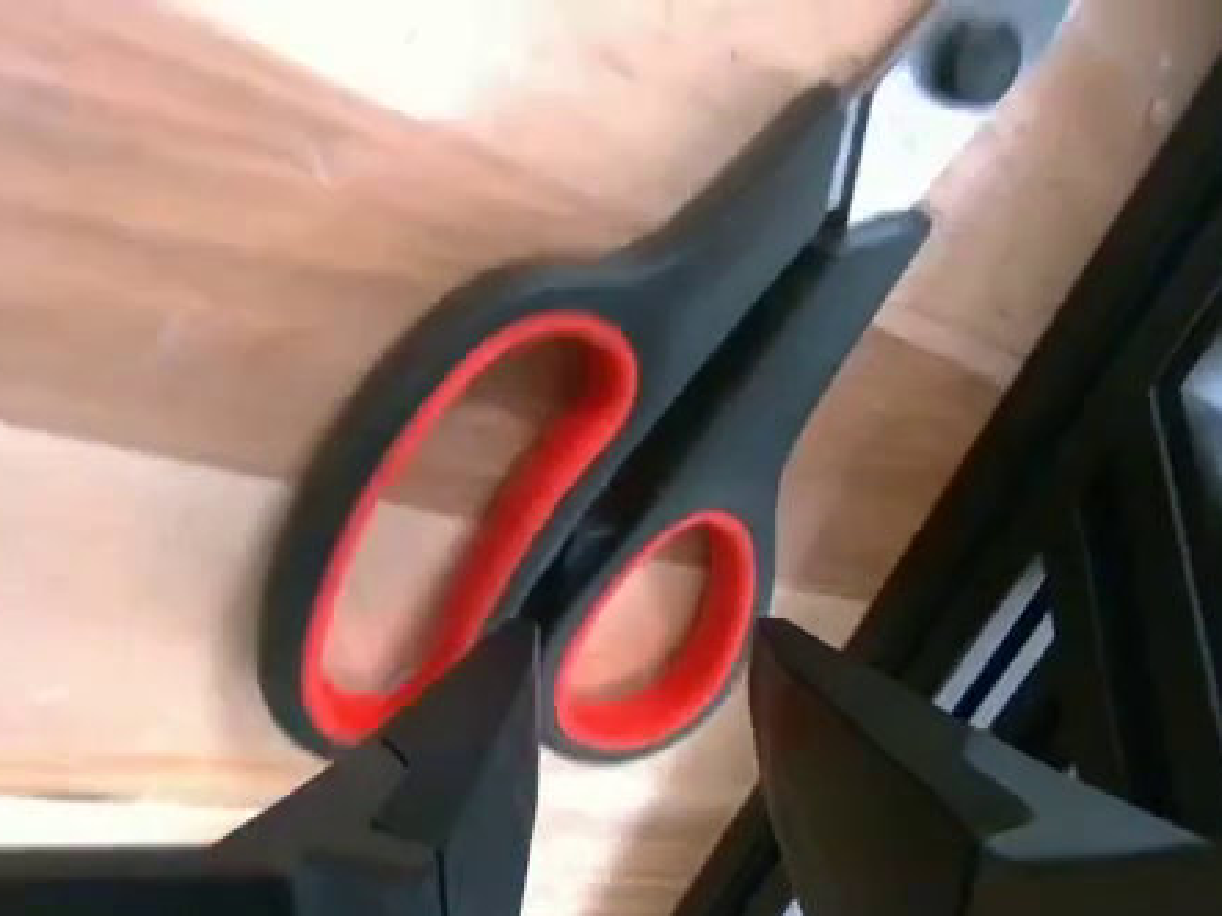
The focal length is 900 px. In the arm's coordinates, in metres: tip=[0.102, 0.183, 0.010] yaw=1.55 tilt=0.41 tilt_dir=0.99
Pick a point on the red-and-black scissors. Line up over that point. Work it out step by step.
Red-and-black scissors: at (531, 525)
Going straight down, the gripper lands at: (603, 566)
Gap right in the image ≈ -0.010 m
Gap up in the image ≈ 0.008 m
Image right, in the arm's axes = (cos(yaw), sin(yaw)) = (cos(1.55), sin(1.55)) = (0.021, 1.000)
Image up, in the arm's axes = (-sin(yaw), cos(yaw)) = (-1.000, 0.021)
Move = gap right · image right + gap up · image up = -0.010 · (0.021, 1.000) + 0.008 · (-1.000, 0.021) = (-0.008, -0.010) m
New position = tip + move = (0.102, 0.183) + (-0.008, -0.010) = (0.094, 0.173) m
Length of the move = √((-0.008)² + (-0.010)²) = 0.013 m
Already lined up (within 0.02 m)? 0.013 < 0.02, so yes
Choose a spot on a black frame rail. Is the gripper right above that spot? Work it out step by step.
Black frame rail: at (1107, 415)
Going straight down, the gripper lands at: (603, 566)
Gap right in the image ≈ 0.084 m
Gap up in the image ≈ 0.010 m
Image right, in the arm's axes = (cos(yaw), sin(yaw)) = (cos(1.55), sin(1.55)) = (0.021, 1.000)
Image up, in the arm's axes = (-sin(yaw), cos(yaw)) = (-1.000, 0.021)
Move = gap right · image right + gap up · image up = 0.084 · (0.021, 1.000) + 0.010 · (-1.000, 0.021) = (-0.008, 0.084) m
New position = tip + move = (0.102, 0.183) + (-0.008, 0.084) = (0.094, 0.267) m
Length of the move = √((-0.008)² + 0.084²) = 0.084 m
Lined up (within 0.02 m)? 0.084 ≥ 0.02, so no
